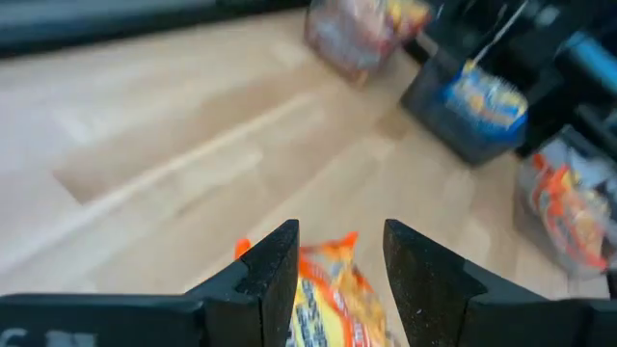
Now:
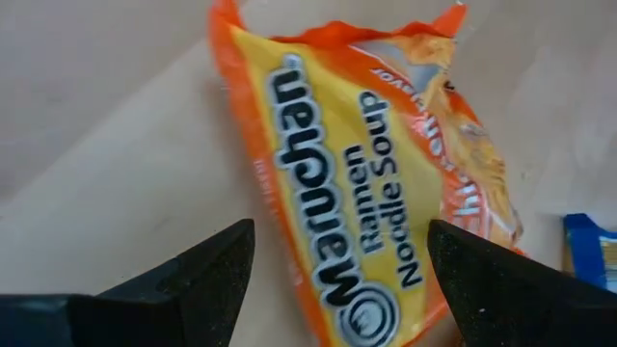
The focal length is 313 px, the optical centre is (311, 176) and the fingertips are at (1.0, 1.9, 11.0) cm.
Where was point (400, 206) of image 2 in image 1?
[323, 336]
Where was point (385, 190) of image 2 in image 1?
[315, 327]
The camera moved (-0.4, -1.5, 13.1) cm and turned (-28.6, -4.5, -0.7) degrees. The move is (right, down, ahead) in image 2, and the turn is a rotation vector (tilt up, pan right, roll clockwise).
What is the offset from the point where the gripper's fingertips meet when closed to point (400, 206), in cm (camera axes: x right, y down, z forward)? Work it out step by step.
Same point in image 1: (323, 336)
Lens distortion: small
With the camera's turn undone = (323, 336) rotated by (28.6, 4.5, 0.7) degrees = (345, 168)
Disparity in x = 345 - 400 = -55 px
Pixels from centre = 345 - 311 = 34 px
Depth = (focal length × move right - pixels from centre × move ahead) / disparity = (313 × (-0.4) - 34 × 13.1) / (-55) = (-125.2 - 445.4) / (-55) = -570.6 / (-55) = 10.4 cm
Right of the camera = (x - centre x) × depth / focal length = (400 - 311) × 10.4 / 313 = 3.0 cm
Down from the camera = (y - centre y) × depth / focal length = (206 - 176) × 10.4 / 313 = 1.0 cm
From the fingertips = (right, down, depth) - fingertips = (3.0, 1.0, 10.4) - (1.0, 1.9, 11.0) = (2.0, -0.9, -0.6) cm
Between the fingers? maybe
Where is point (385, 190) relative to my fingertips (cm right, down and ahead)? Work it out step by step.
Same point in image 1: (315, 327)
Lens distortion: small
With the camera's turn undone = (315, 327) rotated by (28.6, 4.5, 0.7) degrees = (338, 161)
Disparity in x = 338 - 385 = -47 px
Pixels from centre = 338 - 311 = 27 px
Depth = (focal length × move right - pixels from centre × move ahead) / disparity = (313 × (-0.4) - 27 × 13.1) / (-47) = (-125.2 - 353.7) / (-47) = -478.9 / (-47) = 10.2 cm
Right of the camera = (x - centre x) × depth / focal length = (385 - 311) × 10.2 / 313 = 2.4 cm
Down from the camera = (y - centre y) × depth / focal length = (190 - 176) × 10.2 / 313 = 0.5 cm
From the fingertips = (right, down, depth) - fingertips = (2.4, 0.5, 10.2) - (1.0, 1.9, 11.0) = (1.4, -1.4, -0.8) cm
Between the fingers? maybe
